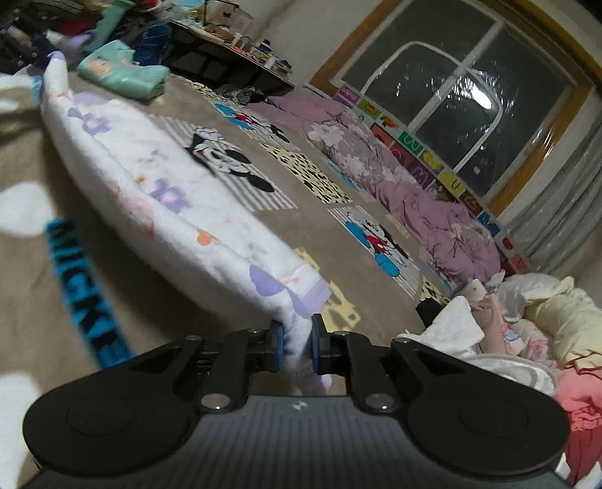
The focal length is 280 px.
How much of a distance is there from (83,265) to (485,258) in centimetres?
147.7

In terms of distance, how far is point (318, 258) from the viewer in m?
0.44

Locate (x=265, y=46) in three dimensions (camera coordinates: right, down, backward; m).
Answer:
(-0.256, -1.622, -1.728)

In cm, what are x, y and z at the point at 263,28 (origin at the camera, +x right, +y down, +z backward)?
(-28.6, -186.0, -173.4)

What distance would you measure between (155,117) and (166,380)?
53.8cm

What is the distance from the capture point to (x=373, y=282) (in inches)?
20.21

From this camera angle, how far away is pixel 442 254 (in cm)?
117.1

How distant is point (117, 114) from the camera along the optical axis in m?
0.30

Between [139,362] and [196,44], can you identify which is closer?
[139,362]

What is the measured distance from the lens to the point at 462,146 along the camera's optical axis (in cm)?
137.7

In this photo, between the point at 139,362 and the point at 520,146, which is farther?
the point at 520,146

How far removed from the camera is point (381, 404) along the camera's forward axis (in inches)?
2.16

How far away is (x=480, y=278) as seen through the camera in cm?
110.2

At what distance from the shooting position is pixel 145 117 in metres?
0.34

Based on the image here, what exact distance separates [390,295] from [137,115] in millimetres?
550

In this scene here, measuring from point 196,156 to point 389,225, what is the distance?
814mm
